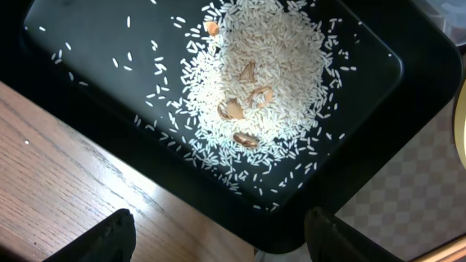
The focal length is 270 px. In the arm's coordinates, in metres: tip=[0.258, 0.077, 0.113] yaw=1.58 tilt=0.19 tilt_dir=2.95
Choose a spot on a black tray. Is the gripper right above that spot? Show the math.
Black tray: at (408, 81)
Going straight down, the gripper lands at: (211, 129)
Error right in the image ≈ 0.148 m
Error up in the image ≈ 0.041 m
Image right, in the arm's axes = (cos(yaw), sin(yaw)) = (cos(1.58), sin(1.58)) = (-0.009, 1.000)
Image up, in the arm's axes = (-sin(yaw), cos(yaw)) = (-1.000, -0.009)
Move = error right · image right + error up · image up = 0.148 · (-0.009, 1.000) + 0.041 · (-1.000, -0.009) = (-0.042, 0.148) m
Target = tip + move = (0.258, 0.077) + (-0.042, 0.148) = (0.216, 0.225) m
Length of the move = √((-0.042)² + 0.148²) = 0.154 m
Lined up (within 0.02 m)? 0.154 ≥ 0.02, so no
